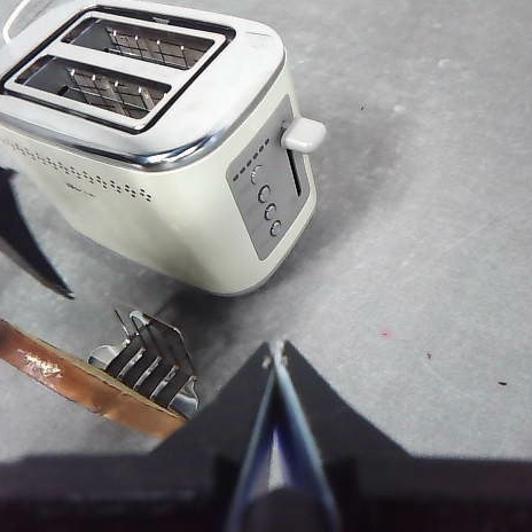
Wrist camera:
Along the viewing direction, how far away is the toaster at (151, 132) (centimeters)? 32.5 centimeters.
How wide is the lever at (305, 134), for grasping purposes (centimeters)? 2.8 centimeters.
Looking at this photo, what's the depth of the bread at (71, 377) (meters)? 0.280 meters.
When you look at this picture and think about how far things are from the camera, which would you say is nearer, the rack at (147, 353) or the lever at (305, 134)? The lever.
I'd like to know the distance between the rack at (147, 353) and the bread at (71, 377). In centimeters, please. 15.6 centimeters.
